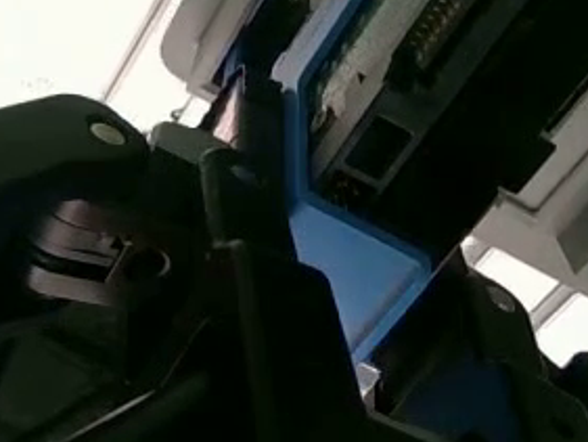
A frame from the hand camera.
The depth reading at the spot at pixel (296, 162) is 0.128 m.
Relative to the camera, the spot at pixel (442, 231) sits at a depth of 0.125 m.
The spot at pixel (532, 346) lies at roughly 0.121 m from the camera.
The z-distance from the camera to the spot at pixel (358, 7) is 0.144 m.
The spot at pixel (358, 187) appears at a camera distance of 0.124 m.
